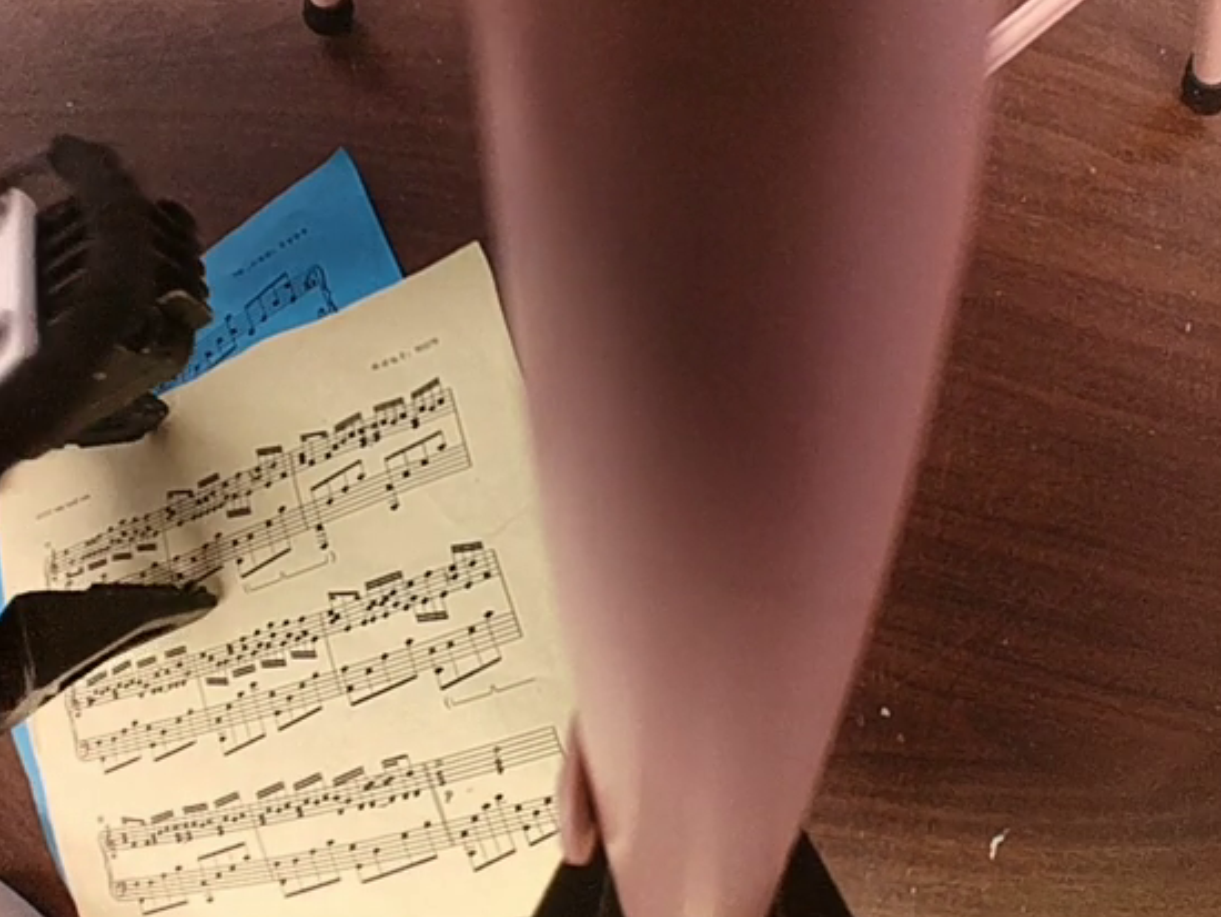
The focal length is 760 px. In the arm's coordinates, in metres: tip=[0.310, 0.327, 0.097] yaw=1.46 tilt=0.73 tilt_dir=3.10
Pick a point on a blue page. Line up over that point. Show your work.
Blue page: pixel (309, 256)
Where the gripper would land: (712, 743)
Offset right in the image ≈ -0.123 m
Offset up in the image ≈ 0.139 m
Image right, in the arm's axes = (cos(yaw), sin(yaw)) = (cos(1.46), sin(1.46)) = (0.111, 0.994)
Image up, in the arm's axes = (-sin(yaw), cos(yaw)) = (-0.994, 0.111)
Move = offset right * image right + offset up * image up = -0.123 * (0.111, 0.994) + 0.139 * (-0.994, 0.111) = (-0.152, -0.107) m
Target = tip + move = (0.310, 0.327) + (-0.152, -0.107) = (0.158, 0.220) m
Length of the move = sqrt((-0.152)^2 + (-0.107)^2) = 0.186 m
Lined up to begin with (within 0.02 m)? 0.186 >= 0.02, so no
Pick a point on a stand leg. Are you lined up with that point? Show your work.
Stand leg: pixel (1208, 83)
Where the gripper would land: (712, 743)
Offset right in the image ≈ 0.192 m
Offset up in the image ≈ 0.201 m
Image right, in the arm's axes = (cos(yaw), sin(yaw)) = (cos(1.46), sin(1.46)) = (0.111, 0.994)
Image up, in the arm's axes = (-sin(yaw), cos(yaw)) = (-0.994, 0.111)
Move = offset right * image right + offset up * image up = 0.192 * (0.111, 0.994) + 0.201 * (-0.994, 0.111) = (-0.178, 0.213) m
Target = tip + move = (0.310, 0.327) + (-0.178, 0.213) = (0.132, 0.540) m
Length of the move = sqrt((-0.178)^2 + 0.213^2) = 0.278 m
Lined up (within 0.02 m)? 0.278 >= 0.02, so no
